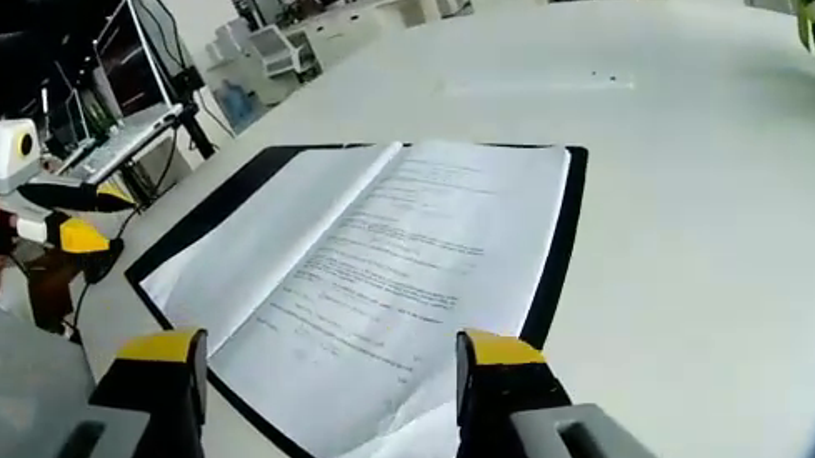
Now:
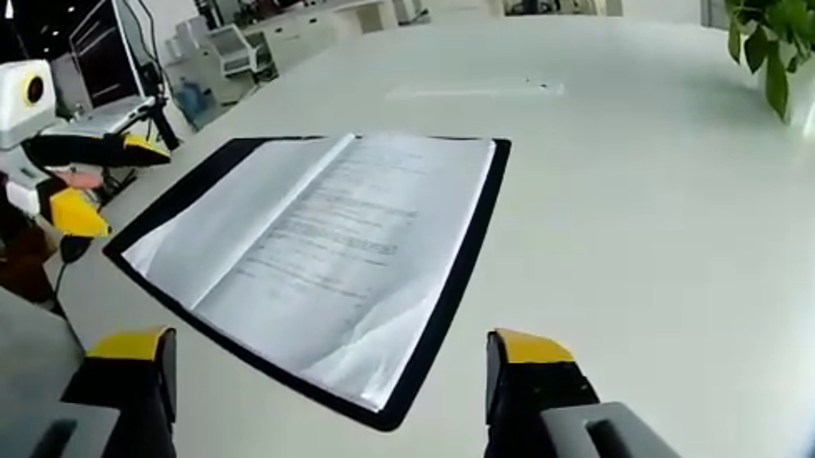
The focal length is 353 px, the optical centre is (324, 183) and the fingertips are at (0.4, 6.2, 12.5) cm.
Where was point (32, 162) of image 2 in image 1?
[32, 202]
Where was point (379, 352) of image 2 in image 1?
[422, 450]
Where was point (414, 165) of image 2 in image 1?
[475, 183]
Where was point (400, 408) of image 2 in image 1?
out of view
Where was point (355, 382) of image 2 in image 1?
out of view
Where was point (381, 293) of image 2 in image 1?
[432, 365]
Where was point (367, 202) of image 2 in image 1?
[419, 233]
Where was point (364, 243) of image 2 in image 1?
[414, 292]
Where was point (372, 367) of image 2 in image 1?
out of view
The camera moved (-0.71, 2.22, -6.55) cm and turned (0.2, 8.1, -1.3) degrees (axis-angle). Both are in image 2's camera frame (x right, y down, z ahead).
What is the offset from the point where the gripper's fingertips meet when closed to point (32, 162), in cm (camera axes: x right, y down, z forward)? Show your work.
Same point in image 1: (32, 202)
Lens distortion: too large to triangulate
Depth: about 20.6 cm
Right of the camera: about -23.0 cm
Down from the camera: about -1.7 cm
From the fingertips = (right, down, depth) - fingertips = (-23.0, -1.7, 20.6) - (0.4, 6.2, 12.5) = (-23.4, -7.9, 8.1) cm
Between the fingers? no
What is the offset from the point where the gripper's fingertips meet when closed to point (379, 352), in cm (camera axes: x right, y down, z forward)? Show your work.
Same point in image 1: (422, 450)
Lens distortion: too large to triangulate
Depth: about 19.7 cm
Right of the camera: about 3.3 cm
Down from the camera: about 10.3 cm
From the fingertips = (right, down, depth) - fingertips = (3.3, 10.3, 19.7) - (0.4, 6.2, 12.5) = (2.9, 4.1, 7.2) cm
Between the fingers? no
